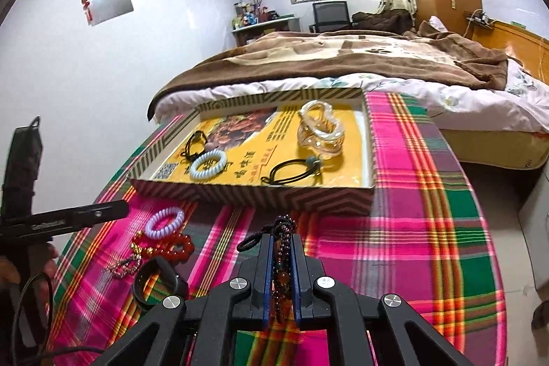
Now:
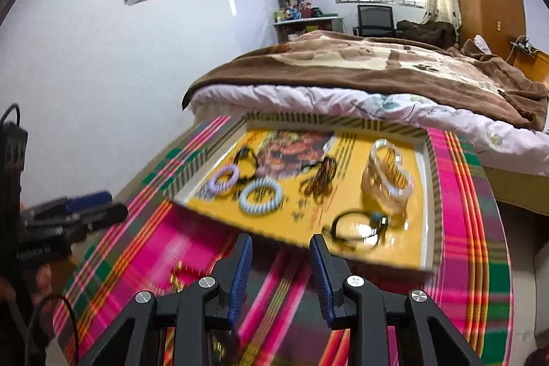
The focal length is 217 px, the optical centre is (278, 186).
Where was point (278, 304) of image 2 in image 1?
[222, 250]
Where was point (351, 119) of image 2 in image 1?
[291, 92]
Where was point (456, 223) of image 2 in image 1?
[401, 159]
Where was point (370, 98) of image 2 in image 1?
[319, 81]
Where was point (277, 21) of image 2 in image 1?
[235, 28]
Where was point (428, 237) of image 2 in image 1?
[367, 170]
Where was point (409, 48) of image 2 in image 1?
[364, 37]
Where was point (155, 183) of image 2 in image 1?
[122, 177]
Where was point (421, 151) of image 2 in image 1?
[360, 110]
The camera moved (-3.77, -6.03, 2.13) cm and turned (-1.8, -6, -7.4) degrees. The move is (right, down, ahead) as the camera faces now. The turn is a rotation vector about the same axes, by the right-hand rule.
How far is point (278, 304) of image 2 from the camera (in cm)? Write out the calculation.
Same point in image 1: (222, 250)
Lens distortion: too large to triangulate
Depth by eye ≈ 17.5 cm
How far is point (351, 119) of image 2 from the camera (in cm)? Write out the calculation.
Same point in image 1: (291, 92)
Lens distortion: too large to triangulate
Depth by eye ≈ 31.9 cm
